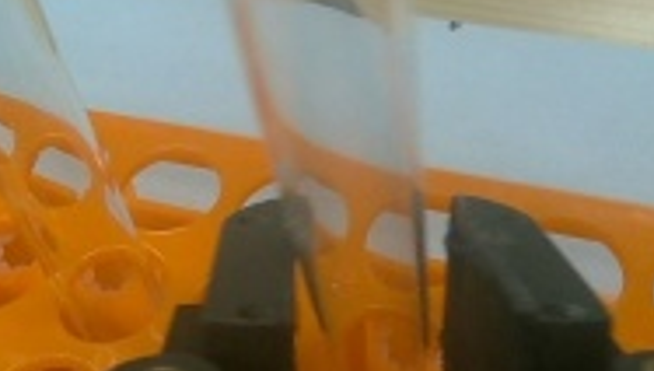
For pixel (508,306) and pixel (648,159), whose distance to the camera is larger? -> pixel (648,159)
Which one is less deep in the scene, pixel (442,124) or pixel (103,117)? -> pixel (103,117)
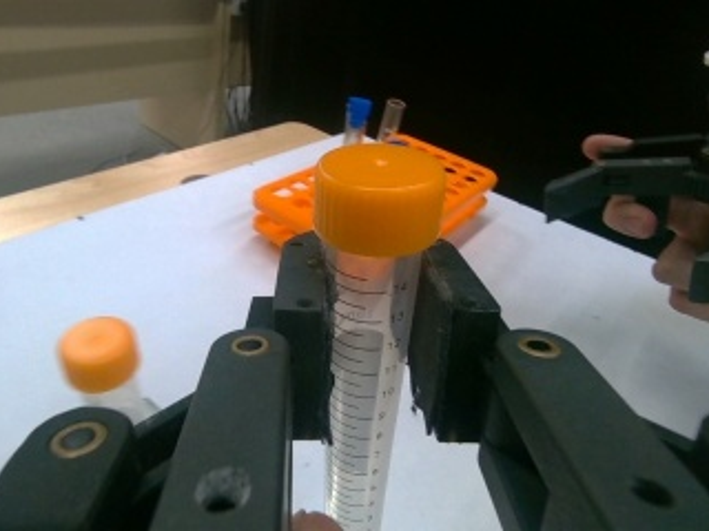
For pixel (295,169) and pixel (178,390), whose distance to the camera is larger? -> pixel (295,169)
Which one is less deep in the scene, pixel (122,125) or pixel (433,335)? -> pixel (433,335)
